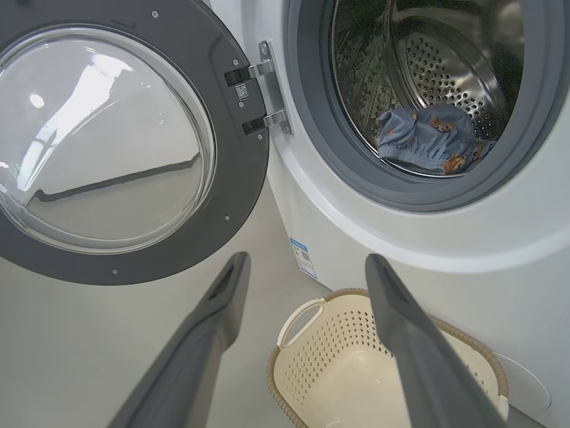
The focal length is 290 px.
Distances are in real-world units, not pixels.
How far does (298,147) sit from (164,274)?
311 millimetres

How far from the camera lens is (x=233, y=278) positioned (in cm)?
8.6

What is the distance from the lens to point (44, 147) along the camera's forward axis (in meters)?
0.336

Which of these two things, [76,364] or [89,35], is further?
[76,364]

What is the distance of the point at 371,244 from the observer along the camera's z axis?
1.389 ft

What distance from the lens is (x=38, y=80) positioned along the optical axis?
31.9cm

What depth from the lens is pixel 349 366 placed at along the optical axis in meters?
0.497

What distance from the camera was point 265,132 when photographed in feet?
1.484

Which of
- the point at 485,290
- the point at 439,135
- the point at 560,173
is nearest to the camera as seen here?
the point at 560,173

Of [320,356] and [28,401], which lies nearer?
[320,356]

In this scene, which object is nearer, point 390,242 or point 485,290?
point 485,290

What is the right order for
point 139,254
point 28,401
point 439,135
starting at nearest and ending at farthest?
point 439,135, point 139,254, point 28,401

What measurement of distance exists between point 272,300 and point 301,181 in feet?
1.039

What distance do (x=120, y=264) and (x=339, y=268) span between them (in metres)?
0.365

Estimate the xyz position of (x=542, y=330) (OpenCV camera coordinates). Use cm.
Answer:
(25.6, 11.6, 26.5)

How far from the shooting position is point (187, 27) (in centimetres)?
36.0

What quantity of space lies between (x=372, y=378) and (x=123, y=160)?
1.641 ft

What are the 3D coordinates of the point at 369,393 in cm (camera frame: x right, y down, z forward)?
(13.6, 28.8, 45.2)

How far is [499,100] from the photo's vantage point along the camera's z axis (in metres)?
0.476

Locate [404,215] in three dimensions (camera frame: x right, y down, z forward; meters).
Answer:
(0.155, 0.002, 0.364)

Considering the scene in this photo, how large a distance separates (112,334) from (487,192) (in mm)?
813

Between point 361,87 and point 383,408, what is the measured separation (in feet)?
1.698

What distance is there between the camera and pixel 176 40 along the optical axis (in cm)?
36.1
